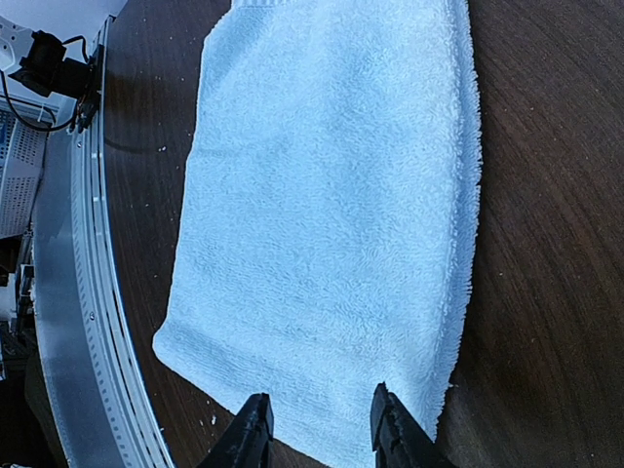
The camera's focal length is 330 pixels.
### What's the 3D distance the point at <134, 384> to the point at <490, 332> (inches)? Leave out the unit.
11.9

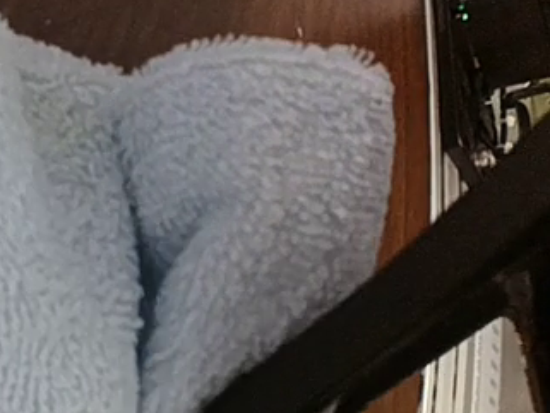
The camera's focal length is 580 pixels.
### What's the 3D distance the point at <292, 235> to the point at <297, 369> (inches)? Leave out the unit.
0.8

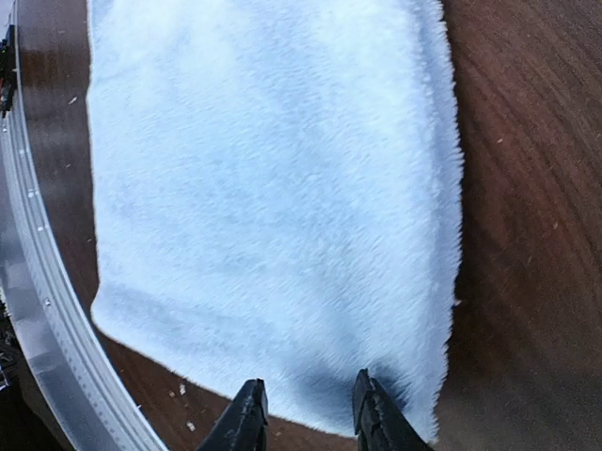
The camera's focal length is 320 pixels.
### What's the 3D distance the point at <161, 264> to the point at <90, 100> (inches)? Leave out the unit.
4.0

